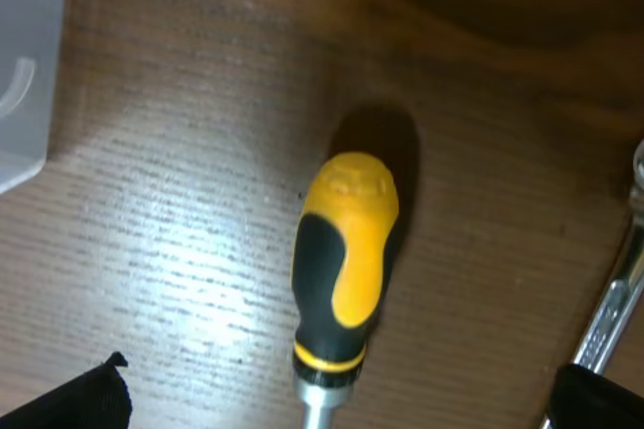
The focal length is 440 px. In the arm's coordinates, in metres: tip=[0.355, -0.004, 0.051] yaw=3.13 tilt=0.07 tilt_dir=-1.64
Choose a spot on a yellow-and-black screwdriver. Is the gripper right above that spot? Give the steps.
Yellow-and-black screwdriver: at (346, 247)
Going straight down, the gripper lands at: (334, 314)
Error right in the image ≈ 0.004 m
Error up in the image ≈ 0.022 m
Image right, in the arm's axes = (cos(yaw), sin(yaw)) = (cos(3.13), sin(3.13)) = (-1.000, 0.012)
Image up, in the arm's axes = (-sin(yaw), cos(yaw)) = (-0.012, -1.000)
Move = error right × image right + error up × image up = 0.004 × (-1.000, 0.012) + 0.022 × (-0.012, -1.000) = (-0.004, -0.022) m
New position = tip + move = (0.355, -0.004) + (-0.004, -0.022) = (0.351, -0.026) m
Distance to move = √((-0.004)² + (-0.022)²) = 0.022 m
Lined up (within 0.02 m)? 0.022 ≥ 0.02, so no
